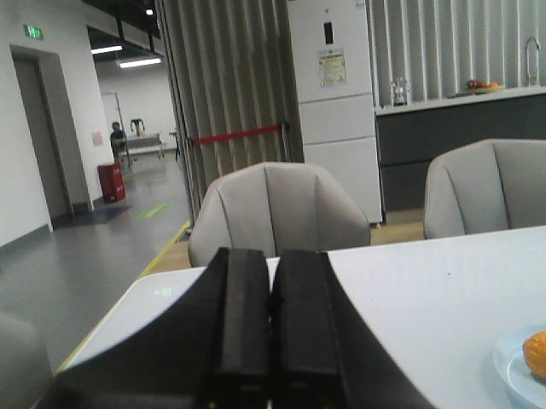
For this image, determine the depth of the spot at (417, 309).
From the viewpoint of this photo, the spot at (417, 309) is 0.639m away.
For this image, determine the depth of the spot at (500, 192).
From the viewpoint of this photo, the spot at (500, 192) is 1.079m away.
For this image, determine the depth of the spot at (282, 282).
From the viewpoint of this photo, the spot at (282, 282) is 0.098m away.
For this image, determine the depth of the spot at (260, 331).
From the viewpoint of this photo, the spot at (260, 331) is 0.082m away.
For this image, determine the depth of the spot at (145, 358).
From the viewpoint of this photo, the spot at (145, 358) is 0.067m away.
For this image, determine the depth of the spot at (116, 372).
From the viewpoint of this photo, the spot at (116, 372) is 0.063m away.
